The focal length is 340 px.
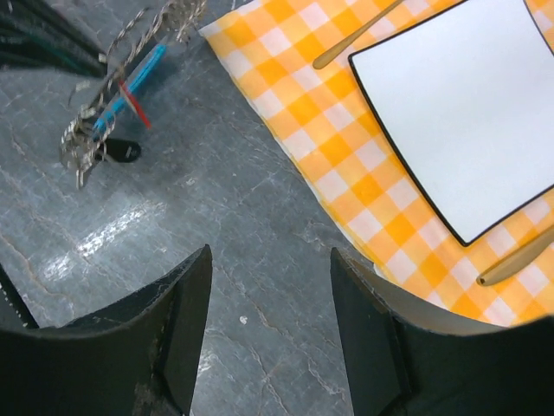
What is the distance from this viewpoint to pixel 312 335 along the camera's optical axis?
1.025ft

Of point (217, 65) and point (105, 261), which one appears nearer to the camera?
point (105, 261)

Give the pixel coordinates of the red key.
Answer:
(132, 101)

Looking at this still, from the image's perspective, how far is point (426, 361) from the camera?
2.24 inches

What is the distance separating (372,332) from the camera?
0.087 metres

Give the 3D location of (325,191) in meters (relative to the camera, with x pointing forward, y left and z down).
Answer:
(0.324, -0.048, -0.016)

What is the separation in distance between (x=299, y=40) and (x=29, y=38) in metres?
0.250

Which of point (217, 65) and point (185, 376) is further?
point (217, 65)

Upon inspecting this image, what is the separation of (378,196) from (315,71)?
0.467ft

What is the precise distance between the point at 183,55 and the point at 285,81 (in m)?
0.106

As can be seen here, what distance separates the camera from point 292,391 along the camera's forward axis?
0.304 meters

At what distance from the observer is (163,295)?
0.092 metres

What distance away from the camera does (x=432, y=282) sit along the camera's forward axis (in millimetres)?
319

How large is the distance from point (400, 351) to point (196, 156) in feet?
0.945

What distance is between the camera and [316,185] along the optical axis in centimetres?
32.4

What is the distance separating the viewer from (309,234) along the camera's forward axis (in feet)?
1.066

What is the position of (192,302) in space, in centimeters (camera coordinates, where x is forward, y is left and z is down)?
(11.3, 2.8, 3.1)

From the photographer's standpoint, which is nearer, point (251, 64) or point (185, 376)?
point (185, 376)
